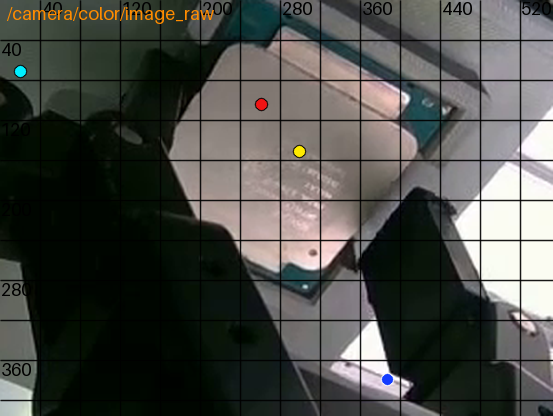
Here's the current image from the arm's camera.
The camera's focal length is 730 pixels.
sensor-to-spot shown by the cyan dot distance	14.9 centimeters
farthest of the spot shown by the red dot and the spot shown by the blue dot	the spot shown by the blue dot
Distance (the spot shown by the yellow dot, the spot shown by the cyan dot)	6.0 centimeters
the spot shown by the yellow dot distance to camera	14.2 centimeters
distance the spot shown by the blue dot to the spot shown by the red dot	10.1 centimeters
